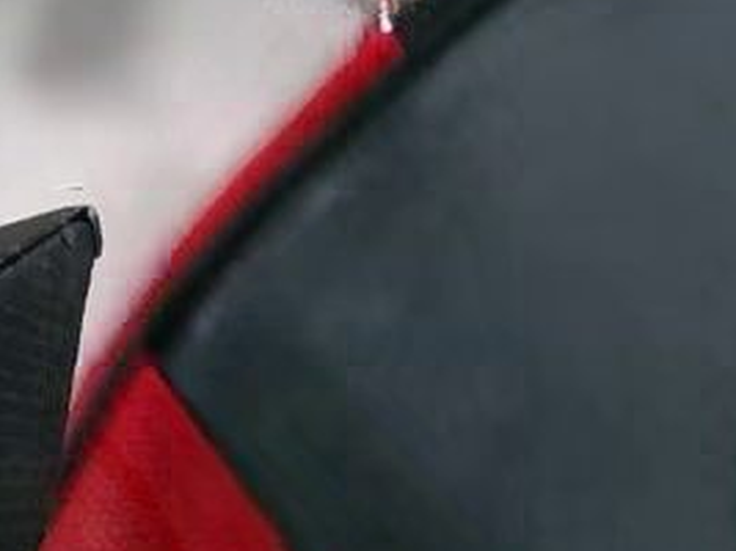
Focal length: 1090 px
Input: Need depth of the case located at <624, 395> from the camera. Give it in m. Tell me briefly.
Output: Measured from the camera, the case located at <624, 395> is 0.138 m away.
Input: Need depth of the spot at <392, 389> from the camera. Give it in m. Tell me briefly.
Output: Measured from the camera, the spot at <392, 389> is 0.142 m away.
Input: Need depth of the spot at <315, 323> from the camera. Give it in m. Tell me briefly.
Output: Measured from the camera, the spot at <315, 323> is 0.146 m away.
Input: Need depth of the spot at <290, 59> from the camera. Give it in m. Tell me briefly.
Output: Measured from the camera, the spot at <290, 59> is 0.164 m away.
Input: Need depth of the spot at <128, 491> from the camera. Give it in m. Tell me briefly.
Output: Measured from the camera, the spot at <128, 491> is 0.137 m away.
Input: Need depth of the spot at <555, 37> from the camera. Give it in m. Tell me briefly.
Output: Measured from the camera, the spot at <555, 37> is 0.160 m away.
